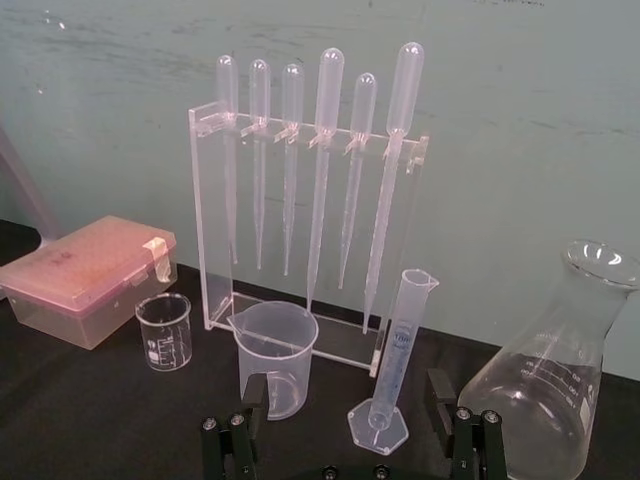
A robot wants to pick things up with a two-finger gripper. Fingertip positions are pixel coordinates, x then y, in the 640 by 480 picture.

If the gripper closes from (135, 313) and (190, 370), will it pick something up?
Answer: Yes

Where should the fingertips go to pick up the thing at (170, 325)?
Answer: [[133, 320], [180, 368]]

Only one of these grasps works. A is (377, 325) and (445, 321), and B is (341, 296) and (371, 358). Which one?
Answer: A

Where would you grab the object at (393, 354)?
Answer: [[376, 307], [444, 326]]

